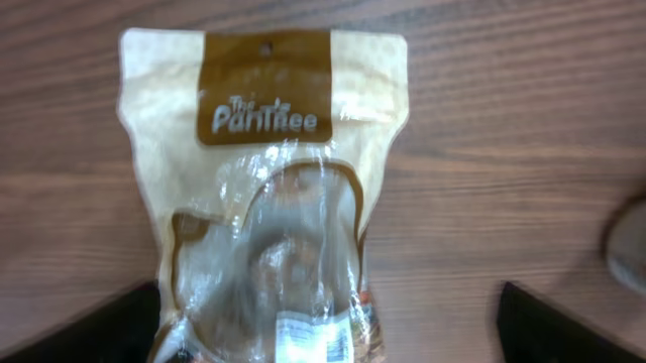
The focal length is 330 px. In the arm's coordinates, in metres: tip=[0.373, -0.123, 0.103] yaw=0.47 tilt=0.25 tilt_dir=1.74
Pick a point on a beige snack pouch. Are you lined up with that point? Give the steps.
Beige snack pouch: pixel (263, 115)
Spot straight below the gripper: (310, 207)
Error right in the picture ≈ -0.024 m
Error up in the picture ≈ 0.050 m
Picture right, in the arm's axes = (cos(yaw), sin(yaw)) = (cos(0.47), sin(0.47)) = (0.892, 0.453)
Picture up, in the arm's axes = (-sin(yaw), cos(yaw)) = (-0.453, 0.892)
Move = error right · picture right + error up · picture up = -0.024 · (0.892, 0.453) + 0.050 · (-0.453, 0.892) = (-0.044, 0.034) m
New position = tip + move = (0.373, -0.123) + (-0.044, 0.034) = (0.329, -0.089) m
Length of the move = √((-0.044)² + 0.034²) = 0.056 m
Lined up (within 0.02 m)? 0.056 ≥ 0.02, so no
